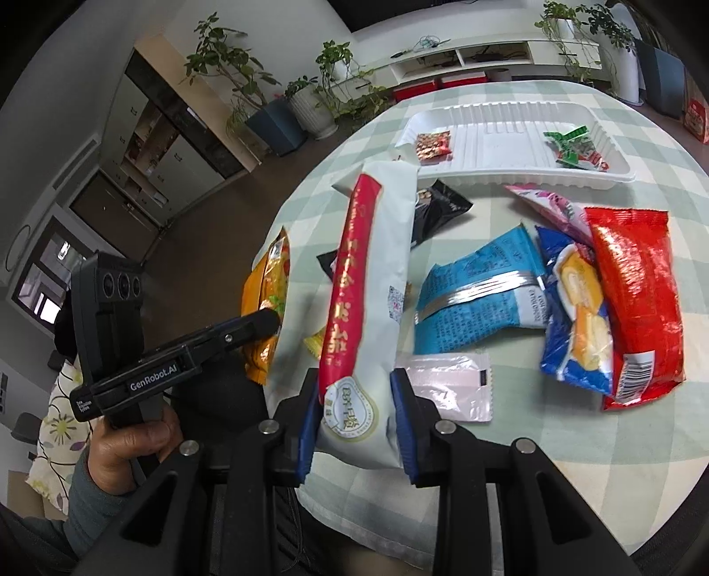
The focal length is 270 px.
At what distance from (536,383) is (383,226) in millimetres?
120

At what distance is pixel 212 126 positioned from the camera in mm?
2131

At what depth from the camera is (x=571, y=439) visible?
0.099 metres

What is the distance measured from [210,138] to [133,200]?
267.9cm

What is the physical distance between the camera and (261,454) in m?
0.061

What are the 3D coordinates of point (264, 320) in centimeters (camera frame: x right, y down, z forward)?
(-5.9, 0.9, 16.8)

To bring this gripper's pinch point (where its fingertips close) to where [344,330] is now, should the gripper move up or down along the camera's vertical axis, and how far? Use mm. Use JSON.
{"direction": "up", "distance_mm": 28}

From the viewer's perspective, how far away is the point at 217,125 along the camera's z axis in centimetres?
216.0

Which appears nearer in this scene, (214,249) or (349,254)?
(349,254)

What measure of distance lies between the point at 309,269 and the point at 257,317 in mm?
117

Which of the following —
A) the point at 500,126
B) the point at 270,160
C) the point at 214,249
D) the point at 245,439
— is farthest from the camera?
the point at 270,160

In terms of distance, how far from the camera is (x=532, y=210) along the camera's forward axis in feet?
0.597

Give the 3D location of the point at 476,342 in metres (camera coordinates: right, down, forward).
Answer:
(0.075, 0.022, 0.156)

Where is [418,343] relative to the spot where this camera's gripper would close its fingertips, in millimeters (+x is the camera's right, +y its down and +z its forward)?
(38, -13, 38)

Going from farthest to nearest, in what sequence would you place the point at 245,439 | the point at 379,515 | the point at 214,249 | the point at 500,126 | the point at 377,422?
the point at 214,249
the point at 500,126
the point at 379,515
the point at 377,422
the point at 245,439

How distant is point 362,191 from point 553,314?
0.113m

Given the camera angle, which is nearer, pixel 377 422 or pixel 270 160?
pixel 377 422

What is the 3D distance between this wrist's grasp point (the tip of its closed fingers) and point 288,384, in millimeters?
97

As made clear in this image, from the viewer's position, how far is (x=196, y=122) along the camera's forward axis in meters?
2.100

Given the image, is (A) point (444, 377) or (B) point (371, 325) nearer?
(B) point (371, 325)

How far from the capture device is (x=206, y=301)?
1580mm

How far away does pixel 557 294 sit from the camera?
115 mm

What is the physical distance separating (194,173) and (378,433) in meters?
3.956

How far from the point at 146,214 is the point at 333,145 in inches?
166.14

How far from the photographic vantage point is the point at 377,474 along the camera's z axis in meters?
0.139

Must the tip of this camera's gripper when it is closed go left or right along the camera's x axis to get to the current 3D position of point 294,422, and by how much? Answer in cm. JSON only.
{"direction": "left", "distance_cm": 2.0}

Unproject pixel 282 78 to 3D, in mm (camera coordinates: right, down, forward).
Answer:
(-627, -1961, 1659)
